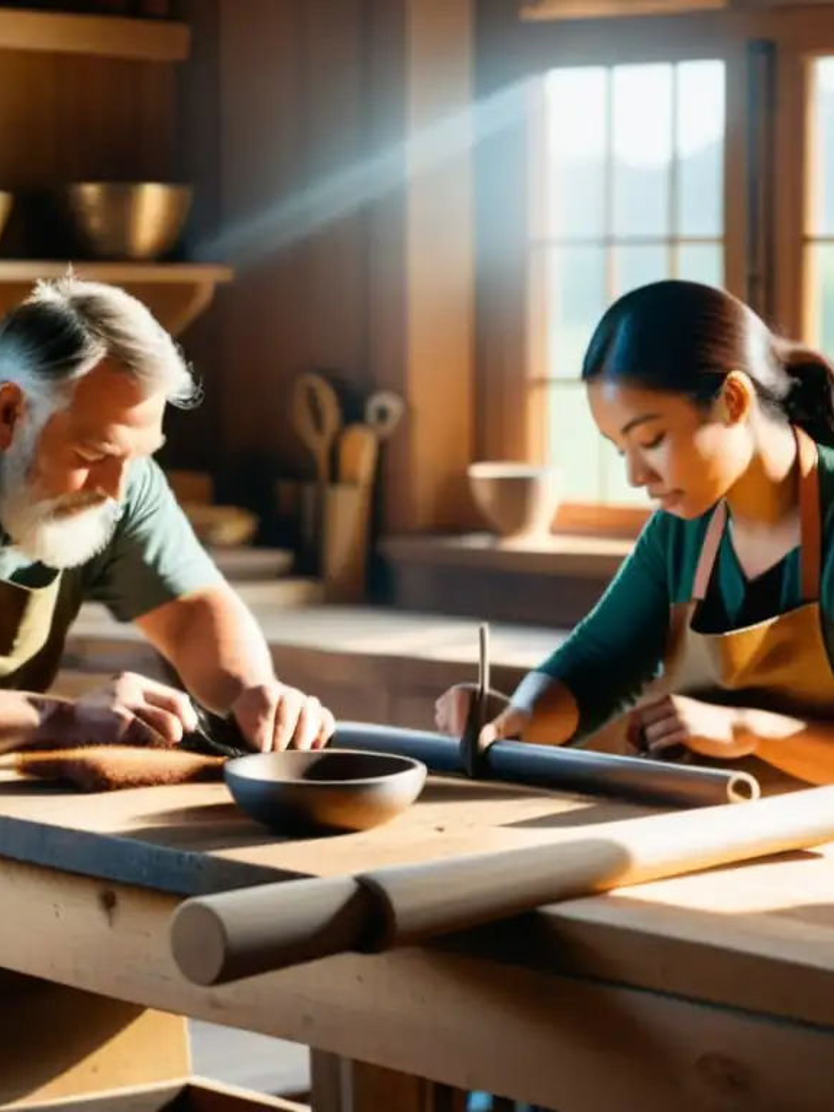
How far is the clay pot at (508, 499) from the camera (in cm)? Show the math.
Edge pixels: (468, 484), (560, 484)
Actual size across the view ≈ 20.3 cm
Apparent size = 560 − 468 = 92 px
Focal length ≈ 2320 px
Depth = focal length × actual size ÷ apparent size = 2320 × 20.3 ÷ 92 = 511.9 cm
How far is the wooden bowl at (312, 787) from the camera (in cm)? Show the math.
Edge pixels: (225, 784), (428, 772)
Actual size across the view ≈ 22.0 cm
Apparent size = √((428 − 225)² + (784 − 772)²) = 203 px
Depth = focal length × actual size ÷ apparent size = 2320 × 22.0 ÷ 203 = 251.4 cm
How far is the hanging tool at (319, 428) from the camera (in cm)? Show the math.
Edge pixels: (319, 374), (319, 482)
Actual size across the view ≈ 25.3 cm
Apparent size = 482 − 374 = 108 px
Depth = focal length × actual size ÷ apparent size = 2320 × 25.3 ÷ 108 = 543.5 cm
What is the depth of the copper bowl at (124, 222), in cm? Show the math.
Edge pixels: (59, 210), (190, 210)
Actual size across the view ≈ 29.6 cm
Apparent size = 190 − 59 = 131 px
Depth = focal length × actual size ÷ apparent size = 2320 × 29.6 ÷ 131 = 524.2 cm
